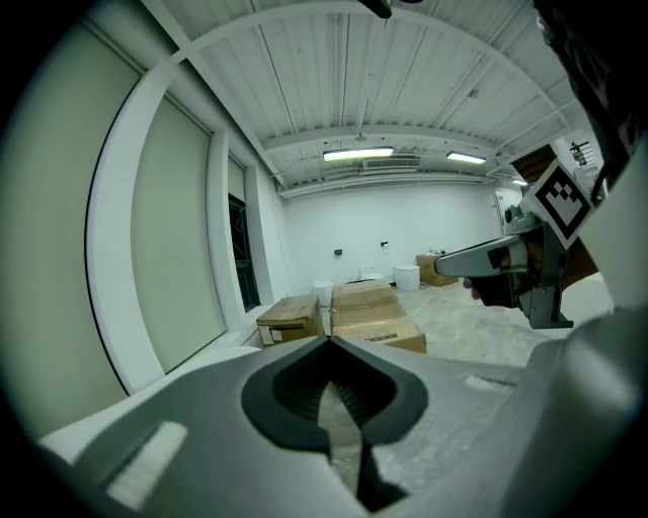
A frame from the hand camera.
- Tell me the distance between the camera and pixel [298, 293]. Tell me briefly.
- Roughly 10.2 ft from the viewpoint.
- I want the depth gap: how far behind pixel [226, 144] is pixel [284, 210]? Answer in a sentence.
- It's 6.4 ft farther away.
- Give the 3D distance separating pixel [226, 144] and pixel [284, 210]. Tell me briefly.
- Around 6.5 ft, point to point.
